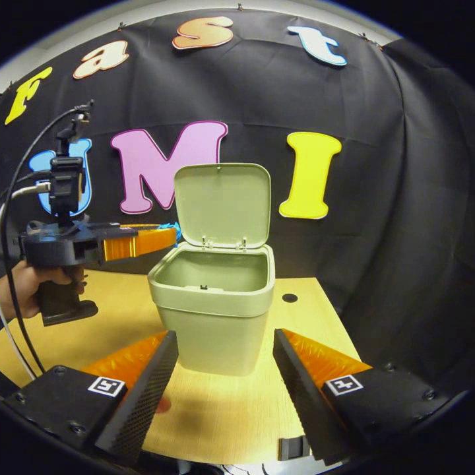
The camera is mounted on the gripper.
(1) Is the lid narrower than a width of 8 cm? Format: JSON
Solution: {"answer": false}
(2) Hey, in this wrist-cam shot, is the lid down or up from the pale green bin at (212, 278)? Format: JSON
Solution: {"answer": "up"}
